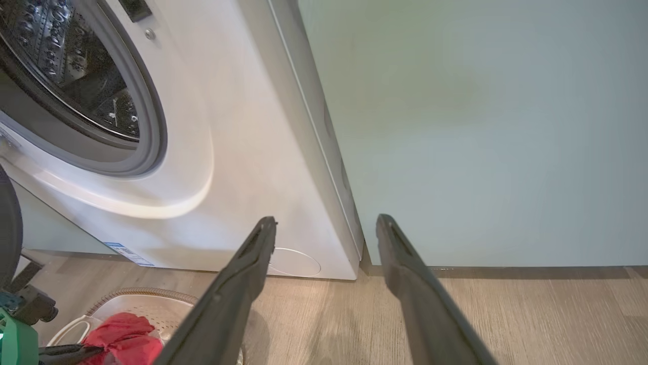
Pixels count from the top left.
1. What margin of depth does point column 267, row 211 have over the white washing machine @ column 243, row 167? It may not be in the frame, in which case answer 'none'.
5.6 centimetres.
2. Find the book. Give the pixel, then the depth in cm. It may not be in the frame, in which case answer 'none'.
none
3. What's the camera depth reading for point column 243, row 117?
23.1 centimetres.
